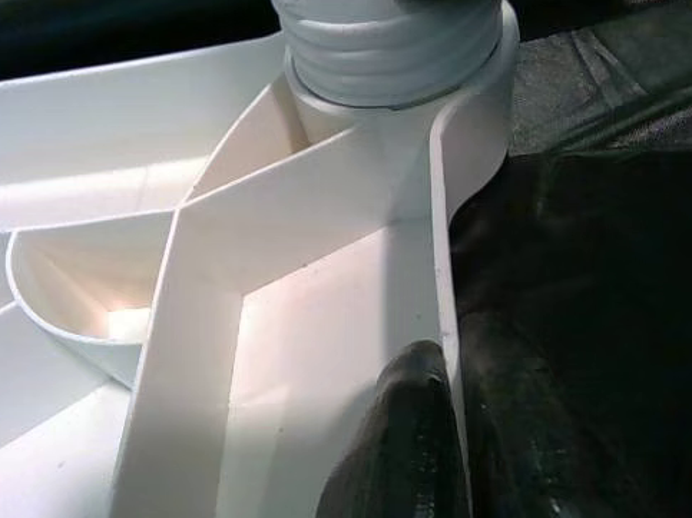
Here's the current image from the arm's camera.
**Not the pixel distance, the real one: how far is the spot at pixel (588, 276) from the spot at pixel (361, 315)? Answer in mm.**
Roughly 46 mm.

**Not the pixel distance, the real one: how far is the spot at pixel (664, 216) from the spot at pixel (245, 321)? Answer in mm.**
Roughly 92 mm.

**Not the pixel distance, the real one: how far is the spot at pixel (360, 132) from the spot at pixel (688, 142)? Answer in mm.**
Roughly 79 mm.

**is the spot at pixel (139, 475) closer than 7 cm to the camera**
no

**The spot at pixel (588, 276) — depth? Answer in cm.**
Close to 11.2 cm.

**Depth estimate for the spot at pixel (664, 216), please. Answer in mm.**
It's roughly 117 mm from the lens.

